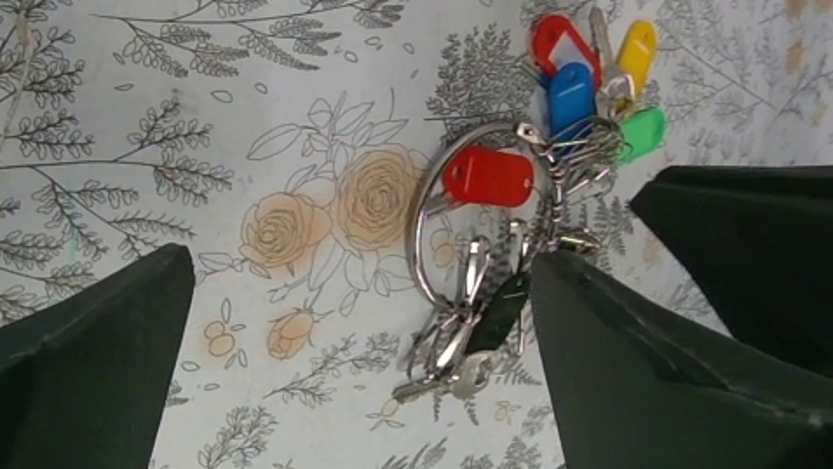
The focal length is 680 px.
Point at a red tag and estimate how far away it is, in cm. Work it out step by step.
Position in the image: (481, 176)
Edges: (485, 205), (491, 149)
Apparent span = sqrt((491 - 485)^2 + (205 - 149)^2) = 56 px
Actual span ≈ 2.2 cm
Distance = focal length * actual span / apparent span = 680 * 2.2 / 56 = 26.7 cm
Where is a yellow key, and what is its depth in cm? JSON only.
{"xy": [640, 46], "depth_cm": 31.8}
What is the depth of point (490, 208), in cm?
28.6
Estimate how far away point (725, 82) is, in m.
0.38
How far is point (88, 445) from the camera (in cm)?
9.5
